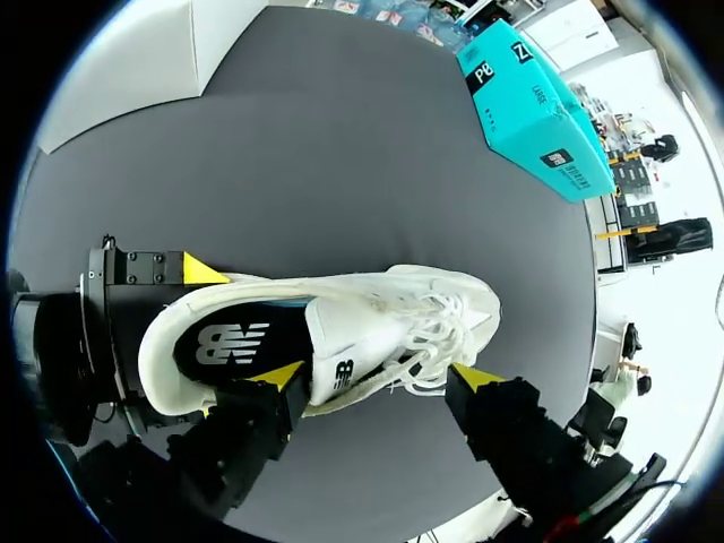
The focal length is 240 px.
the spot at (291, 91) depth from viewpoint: 19.2 cm
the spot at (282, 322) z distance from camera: 15.3 cm
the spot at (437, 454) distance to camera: 24.5 cm
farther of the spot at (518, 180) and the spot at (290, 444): the spot at (518, 180)
